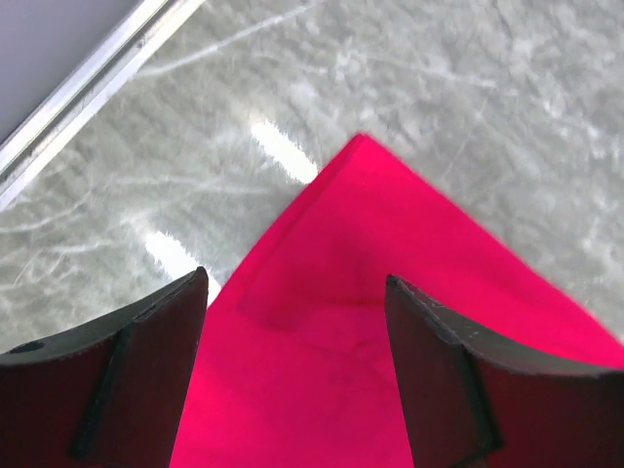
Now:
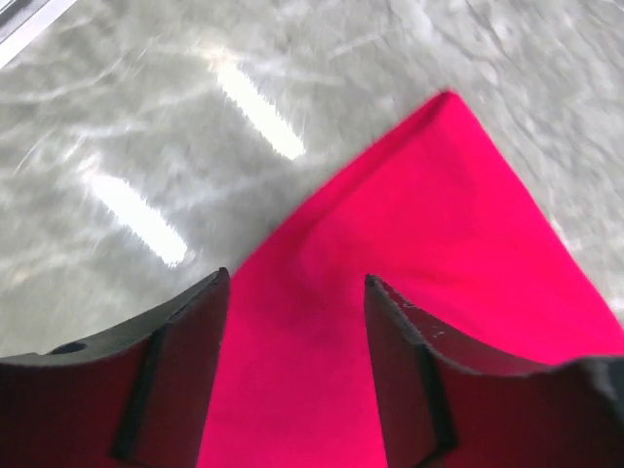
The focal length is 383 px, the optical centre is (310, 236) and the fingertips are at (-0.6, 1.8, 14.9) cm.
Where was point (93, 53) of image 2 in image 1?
[69, 189]
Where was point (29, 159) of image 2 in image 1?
[24, 274]
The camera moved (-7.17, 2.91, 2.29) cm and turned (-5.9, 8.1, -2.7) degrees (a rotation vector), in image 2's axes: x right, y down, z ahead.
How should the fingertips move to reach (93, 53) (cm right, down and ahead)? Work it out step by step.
In image 1: (69, 189)
Lens distortion: small
With the camera's turn undone = (69, 189) rotated by (5.9, -8.1, 2.7) degrees = (-17, 126)
Disparity in x = -17 − 93 = -110 px
Pixels from centre = -17 − 310 = -327 px
Depth = (focal length × move right − pixels from centre × move ahead) ÷ disparity = (383 × (-7.17) − (-327) × 2.29) ÷ (-110) = (-2746.11 − (-748.83)) ÷ (-110) = -1997.28 ÷ (-110) = 18.2 cm
Right of the camera ≈ -10.5 cm
Down from the camera ≈ -8.8 cm
Offset = (right, down, depth) − fingertips = (-10.5, -8.8, 18.2) − (-0.6, 1.8, 14.9) = (-9.9, -10.6, 3.3) cm
Would closing now pinch that exact spot? no
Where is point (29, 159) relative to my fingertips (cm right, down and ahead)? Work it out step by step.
In image 1: (24, 274)
Lens distortion: small
With the camera's turn undone = (24, 274) rotated by (5.9, -8.1, 2.7) degrees = (-71, 220)
Disparity in x = -71 − 29 = -100 px
Pixels from centre = -71 − 310 = -381 px
Depth = (focal length × move right − pixels from centre × move ahead) ÷ disparity = (383 × (-7.17) − (-381) × 2.29) ÷ (-100) = (-2746.11 − (-872.49)) ÷ (-100) = -1873.62 ÷ (-100) = 18.7 cm
Right of the camera ≈ -13.9 cm
Down from the camera ≈ -3.8 cm
Offset = (right, down, depth) − fingertips = (-13.9, -3.8, 18.7) − (-0.6, 1.8, 14.9) = (-13.3, -5.6, 3.8) cm
Would closing now pinch that exact spot? no
